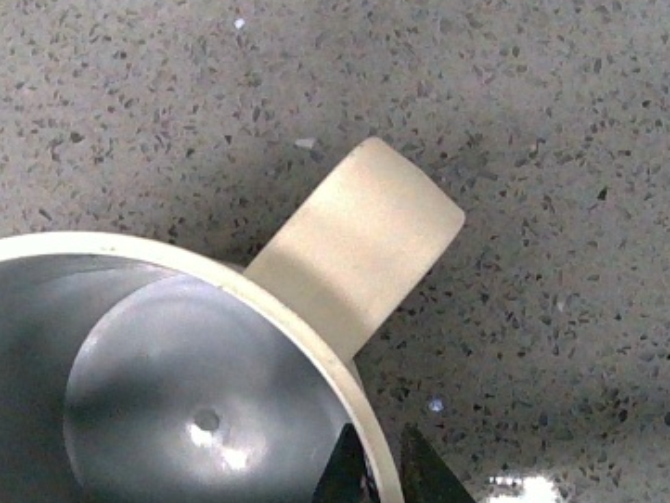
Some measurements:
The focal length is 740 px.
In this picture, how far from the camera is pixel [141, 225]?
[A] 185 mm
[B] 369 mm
[A] 185 mm
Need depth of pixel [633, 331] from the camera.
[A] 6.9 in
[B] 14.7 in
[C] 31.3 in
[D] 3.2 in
[A] 6.9 in
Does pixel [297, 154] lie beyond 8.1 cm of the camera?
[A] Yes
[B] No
[A] Yes
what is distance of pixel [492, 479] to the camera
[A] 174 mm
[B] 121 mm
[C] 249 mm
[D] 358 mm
[A] 174 mm
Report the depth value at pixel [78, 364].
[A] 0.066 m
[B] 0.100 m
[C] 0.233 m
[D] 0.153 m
[D] 0.153 m
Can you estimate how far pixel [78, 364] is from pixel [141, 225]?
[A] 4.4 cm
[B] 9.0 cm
[A] 4.4 cm
